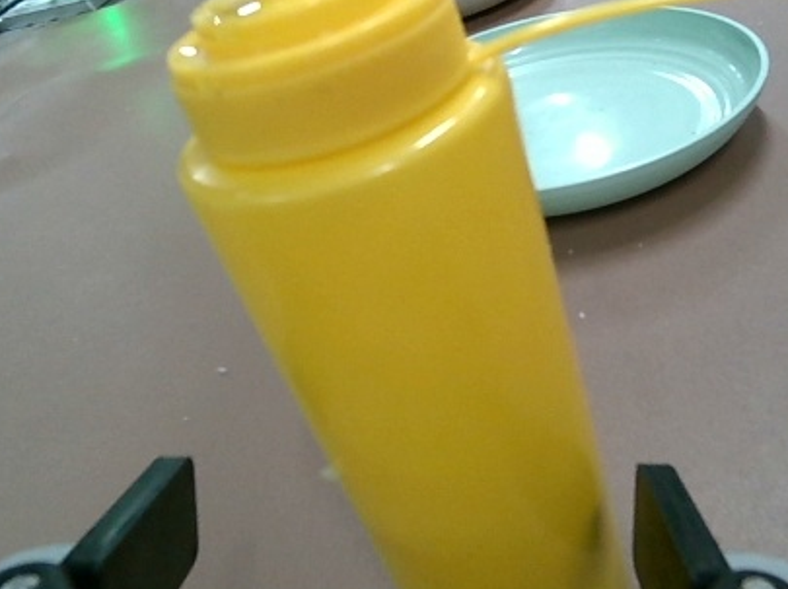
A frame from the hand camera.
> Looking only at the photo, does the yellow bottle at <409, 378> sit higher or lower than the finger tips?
The yellow bottle at <409, 378> is higher in the photo.
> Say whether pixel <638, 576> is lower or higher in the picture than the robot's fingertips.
Pixel <638, 576> is lower in the picture.
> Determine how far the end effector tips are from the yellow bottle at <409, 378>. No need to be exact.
Something like 7 centimeters.
